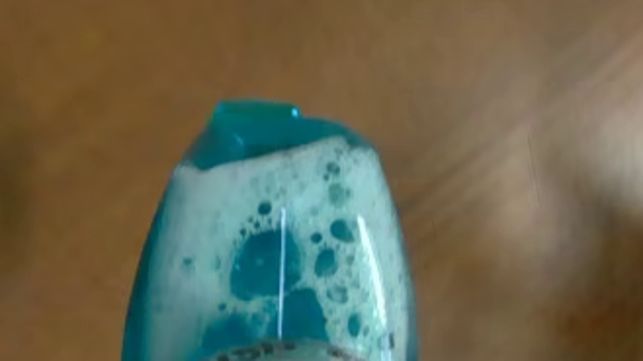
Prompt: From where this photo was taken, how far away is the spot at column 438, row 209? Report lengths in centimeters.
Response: 33.1cm

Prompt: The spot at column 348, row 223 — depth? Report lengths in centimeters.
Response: 8.9cm

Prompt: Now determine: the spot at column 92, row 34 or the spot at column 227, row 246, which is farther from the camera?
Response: the spot at column 92, row 34

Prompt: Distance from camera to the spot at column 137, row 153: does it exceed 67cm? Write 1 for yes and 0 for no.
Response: 0

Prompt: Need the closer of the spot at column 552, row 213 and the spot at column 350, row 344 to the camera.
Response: the spot at column 350, row 344

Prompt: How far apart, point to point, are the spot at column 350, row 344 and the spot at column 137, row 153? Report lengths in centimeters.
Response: 23.3cm

